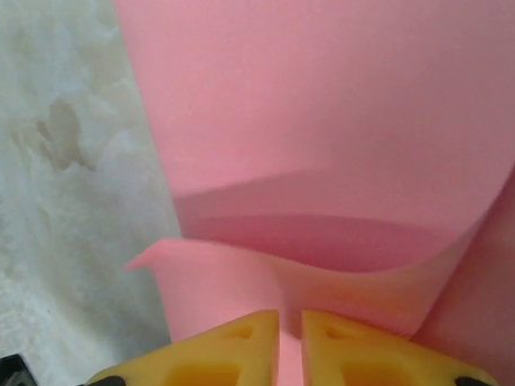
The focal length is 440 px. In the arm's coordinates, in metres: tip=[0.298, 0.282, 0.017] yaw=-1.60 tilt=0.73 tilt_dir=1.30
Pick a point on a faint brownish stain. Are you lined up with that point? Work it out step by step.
Faint brownish stain: pixel (62, 132)
Spot straight below the gripper: (310, 317)
Offset right in the image ≈ -0.117 m
Offset up in the image ≈ 0.026 m
Image right, in the arm's axes = (cos(yaw), sin(yaw)) = (cos(-1.60), sin(-1.60)) = (-0.029, -1.000)
Image up, in the arm's axes = (-sin(yaw), cos(yaw)) = (1.000, -0.029)
Move = offset right * image right + offset up * image up = -0.117 * (-0.029, -1.000) + 0.026 * (1.000, -0.029) = (0.029, 0.116) m
Target = tip + move = (0.298, 0.282) + (0.029, 0.116) = (0.327, 0.398) m
Length of the move = sqrt(0.029^2 + 0.116^2) = 0.120 m
Lined up (within 0.02 m)? 0.120 >= 0.02, so no
